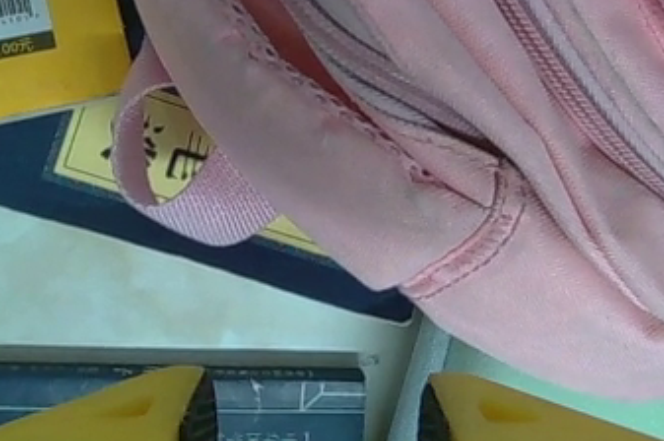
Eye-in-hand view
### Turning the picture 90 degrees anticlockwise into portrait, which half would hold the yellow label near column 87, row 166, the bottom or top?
Bottom.

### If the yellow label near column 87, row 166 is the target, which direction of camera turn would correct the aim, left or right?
Left.

